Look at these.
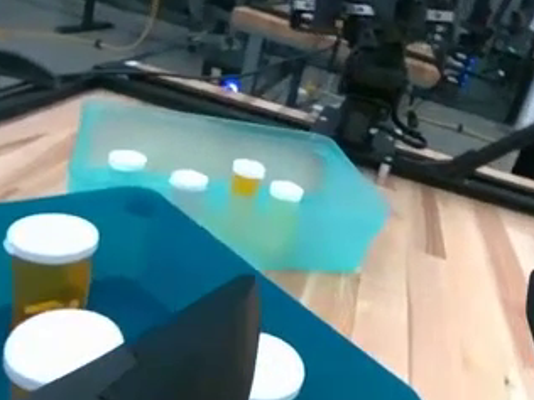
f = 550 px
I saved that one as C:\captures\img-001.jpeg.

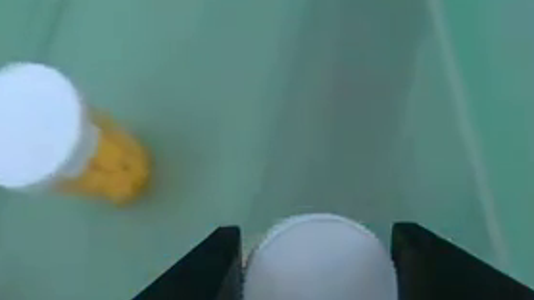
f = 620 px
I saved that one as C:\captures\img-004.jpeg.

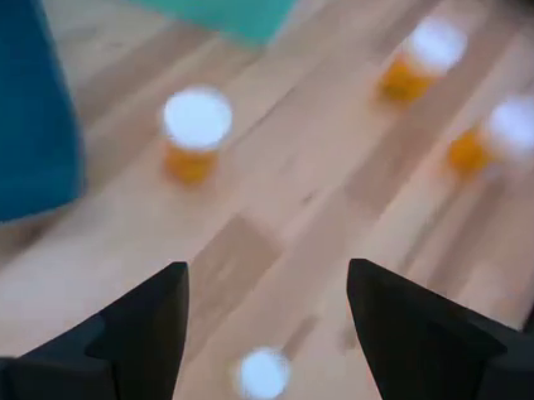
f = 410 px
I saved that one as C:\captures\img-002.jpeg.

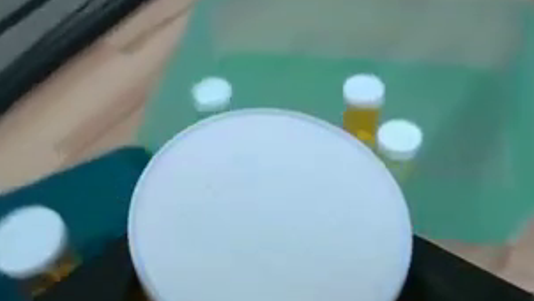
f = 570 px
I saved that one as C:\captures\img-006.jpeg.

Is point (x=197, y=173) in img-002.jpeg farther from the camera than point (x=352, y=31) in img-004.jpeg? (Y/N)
Y
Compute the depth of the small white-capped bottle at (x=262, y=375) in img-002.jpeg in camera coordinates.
about 8.8 inches
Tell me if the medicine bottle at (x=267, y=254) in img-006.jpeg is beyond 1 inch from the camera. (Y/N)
Y
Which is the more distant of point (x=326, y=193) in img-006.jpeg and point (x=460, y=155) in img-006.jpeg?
point (x=460, y=155) in img-006.jpeg
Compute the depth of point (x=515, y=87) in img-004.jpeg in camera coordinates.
about 7.1 inches
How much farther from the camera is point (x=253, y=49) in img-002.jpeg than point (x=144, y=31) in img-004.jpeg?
7.9 inches
